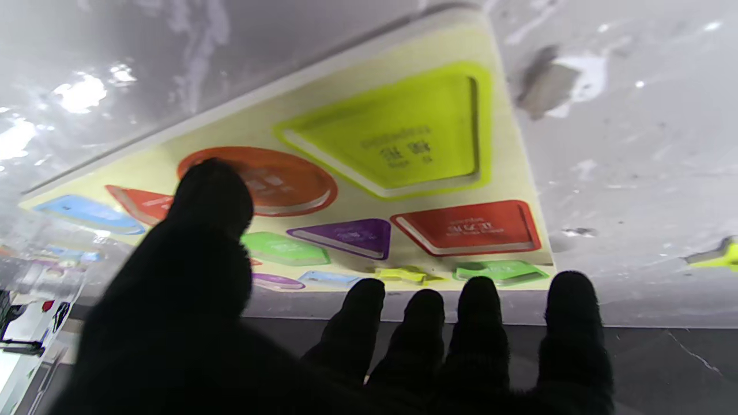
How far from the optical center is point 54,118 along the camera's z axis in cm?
9.5

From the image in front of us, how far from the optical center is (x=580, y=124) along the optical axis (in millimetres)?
77

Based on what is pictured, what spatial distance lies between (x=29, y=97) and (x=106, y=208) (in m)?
0.077

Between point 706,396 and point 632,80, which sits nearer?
point 632,80

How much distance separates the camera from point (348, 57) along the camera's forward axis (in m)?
0.066

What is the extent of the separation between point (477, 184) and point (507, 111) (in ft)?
0.097

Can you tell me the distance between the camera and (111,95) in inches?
3.32

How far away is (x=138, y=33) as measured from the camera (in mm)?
66

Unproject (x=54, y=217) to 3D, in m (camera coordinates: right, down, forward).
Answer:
(-0.170, 0.008, 0.165)

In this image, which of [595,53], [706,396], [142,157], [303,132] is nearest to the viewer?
[595,53]

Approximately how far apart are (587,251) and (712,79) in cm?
9.2

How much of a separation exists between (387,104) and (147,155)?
82 millimetres

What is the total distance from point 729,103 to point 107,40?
13.7 centimetres

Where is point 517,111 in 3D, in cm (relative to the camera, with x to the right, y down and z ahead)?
(3.4, -2.2, 7.4)

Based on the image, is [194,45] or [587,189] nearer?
[194,45]

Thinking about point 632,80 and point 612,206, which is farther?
point 612,206

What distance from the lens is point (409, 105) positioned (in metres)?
0.075

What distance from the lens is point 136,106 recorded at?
0.086 meters

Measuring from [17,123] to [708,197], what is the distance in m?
0.222

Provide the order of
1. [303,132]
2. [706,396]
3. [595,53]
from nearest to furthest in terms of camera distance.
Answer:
1. [595,53]
2. [303,132]
3. [706,396]

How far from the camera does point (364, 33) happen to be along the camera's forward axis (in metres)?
0.061

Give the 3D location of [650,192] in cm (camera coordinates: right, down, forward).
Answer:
(8.8, -0.3, 9.9)

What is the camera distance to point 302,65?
6.9cm
